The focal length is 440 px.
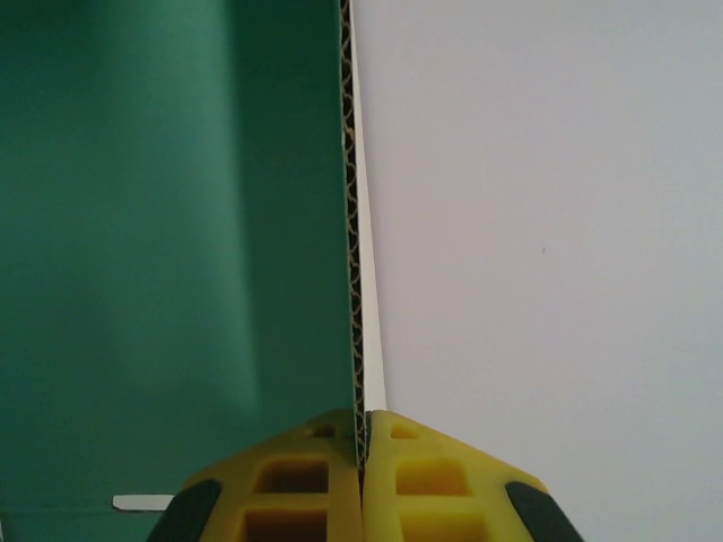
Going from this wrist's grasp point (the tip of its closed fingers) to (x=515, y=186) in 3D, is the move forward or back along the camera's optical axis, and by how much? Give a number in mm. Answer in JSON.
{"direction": "forward", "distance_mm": 329}

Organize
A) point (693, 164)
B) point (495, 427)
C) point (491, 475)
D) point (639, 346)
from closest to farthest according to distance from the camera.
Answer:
point (491, 475) → point (693, 164) → point (639, 346) → point (495, 427)

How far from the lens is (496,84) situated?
1.342 feet

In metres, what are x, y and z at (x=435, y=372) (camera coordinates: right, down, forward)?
(0.081, 0.115, 0.500)

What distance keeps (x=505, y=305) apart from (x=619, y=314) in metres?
0.105

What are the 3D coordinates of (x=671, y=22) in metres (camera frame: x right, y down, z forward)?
(0.252, -0.204, 0.358)

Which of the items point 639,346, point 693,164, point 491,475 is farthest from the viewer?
point 639,346

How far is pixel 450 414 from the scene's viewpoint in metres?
0.508

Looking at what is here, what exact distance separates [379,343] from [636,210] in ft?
0.947

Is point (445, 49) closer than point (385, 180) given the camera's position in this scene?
Yes

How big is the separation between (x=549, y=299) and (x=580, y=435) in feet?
0.505

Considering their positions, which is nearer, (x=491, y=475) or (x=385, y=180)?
(x=491, y=475)

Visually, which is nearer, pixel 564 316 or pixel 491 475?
pixel 491 475

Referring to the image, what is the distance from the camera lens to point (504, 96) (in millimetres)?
409

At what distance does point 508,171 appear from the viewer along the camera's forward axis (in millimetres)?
422

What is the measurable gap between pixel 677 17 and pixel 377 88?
25.9 centimetres

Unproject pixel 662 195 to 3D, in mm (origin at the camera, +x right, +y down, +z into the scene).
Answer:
(263, -66, 385)

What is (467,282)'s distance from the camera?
462 millimetres

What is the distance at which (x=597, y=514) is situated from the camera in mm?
481

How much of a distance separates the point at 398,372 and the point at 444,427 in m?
0.085

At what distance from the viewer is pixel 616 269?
41.1 centimetres

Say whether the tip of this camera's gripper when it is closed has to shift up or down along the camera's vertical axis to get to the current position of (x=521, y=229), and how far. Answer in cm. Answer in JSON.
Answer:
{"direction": "up", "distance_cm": 7.5}

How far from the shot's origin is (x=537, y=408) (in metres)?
0.471

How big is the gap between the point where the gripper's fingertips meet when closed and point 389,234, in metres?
0.393

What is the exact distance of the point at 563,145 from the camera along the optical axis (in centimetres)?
40.1

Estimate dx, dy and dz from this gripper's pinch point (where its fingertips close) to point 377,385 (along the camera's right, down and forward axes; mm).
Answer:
(15, 95, 405)

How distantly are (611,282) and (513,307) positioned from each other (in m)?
0.093
